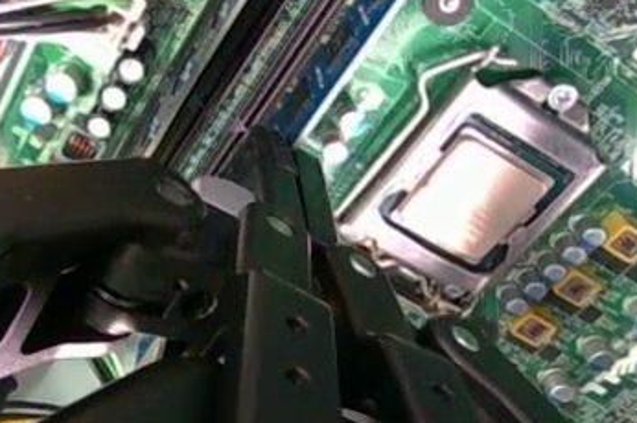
The real-world width of the processor socket at [470, 186] is close to 2.3 inches.
